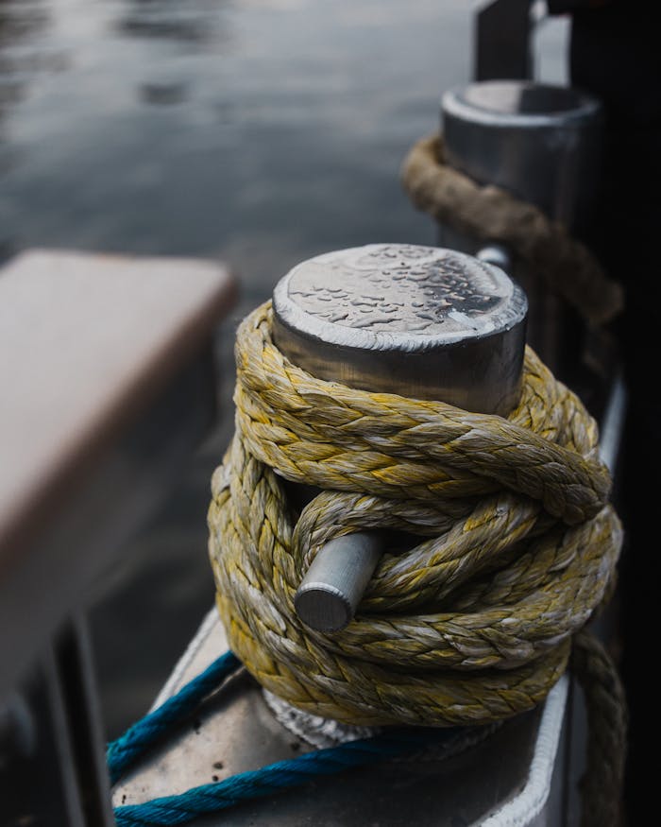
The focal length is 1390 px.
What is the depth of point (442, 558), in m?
0.834
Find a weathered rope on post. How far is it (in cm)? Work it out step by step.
Position in the image: (455, 567)
Opposite edges: (214, 482), (600, 598)
Size in the image = √((600 − 214)² + (598 − 482)²) = 403 px
Physical size ≈ 24.9 cm
Depth = focal length × physical size / size in the image = 1390 × 24.9 / 403 = 85.9 cm
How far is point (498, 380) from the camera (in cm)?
86.1
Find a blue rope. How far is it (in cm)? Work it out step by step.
Position in the image: (167, 715)
Opposite edges: (108, 767), (235, 656)
Size in the image = √((235 − 108)² + (767 − 656)²) = 169 px
Physical size ≈ 11.5 cm
Depth = focal length × physical size / size in the image = 1390 × 11.5 / 169 = 94.6 cm
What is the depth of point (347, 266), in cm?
92.4
